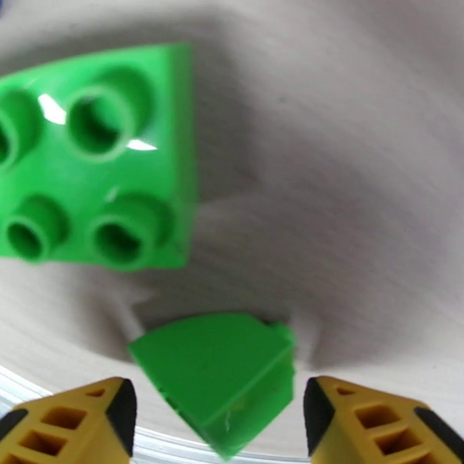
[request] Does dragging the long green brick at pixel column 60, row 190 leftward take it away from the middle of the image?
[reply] yes
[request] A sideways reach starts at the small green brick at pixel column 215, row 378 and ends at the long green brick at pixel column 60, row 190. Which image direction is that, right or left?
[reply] left
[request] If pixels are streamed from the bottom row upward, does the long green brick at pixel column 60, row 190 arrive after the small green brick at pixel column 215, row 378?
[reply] yes
